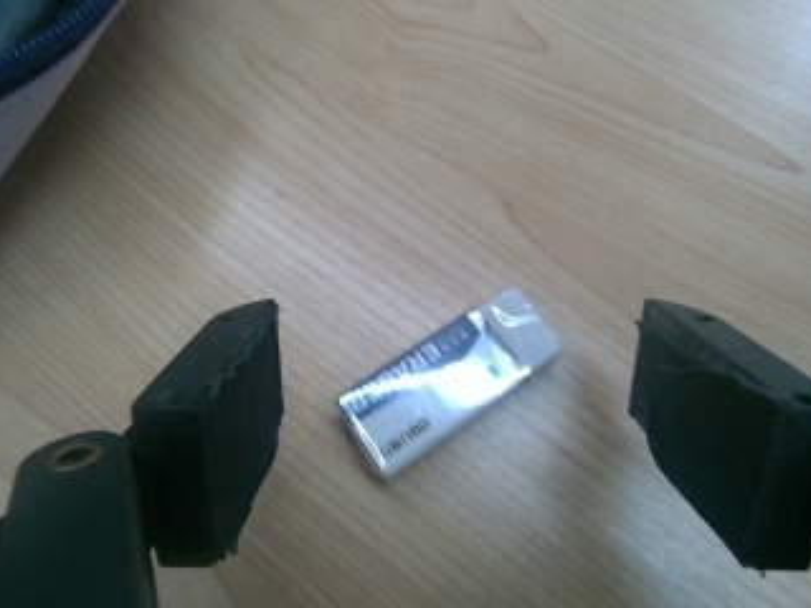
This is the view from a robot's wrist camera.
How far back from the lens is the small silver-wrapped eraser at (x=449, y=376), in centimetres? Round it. 11
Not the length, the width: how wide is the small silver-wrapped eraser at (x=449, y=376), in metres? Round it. 0.02
